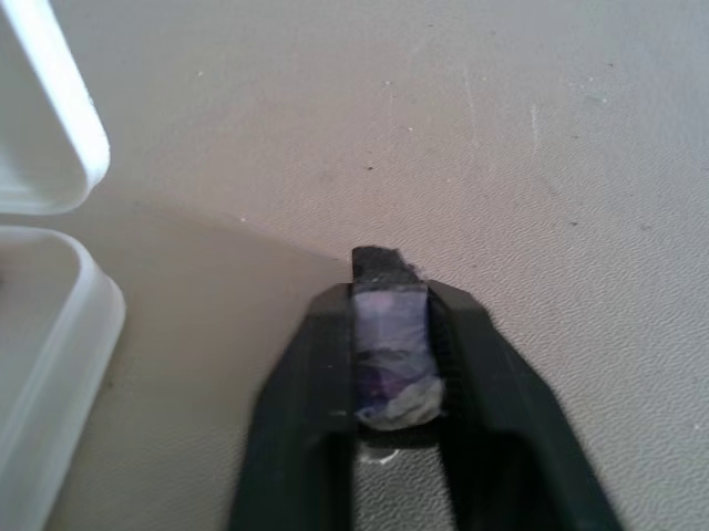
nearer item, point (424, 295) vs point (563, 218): Point (424, 295)
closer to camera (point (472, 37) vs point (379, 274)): Point (379, 274)
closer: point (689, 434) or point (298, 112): Point (689, 434)
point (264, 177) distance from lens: 13 centimetres
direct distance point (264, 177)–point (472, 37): 10 centimetres
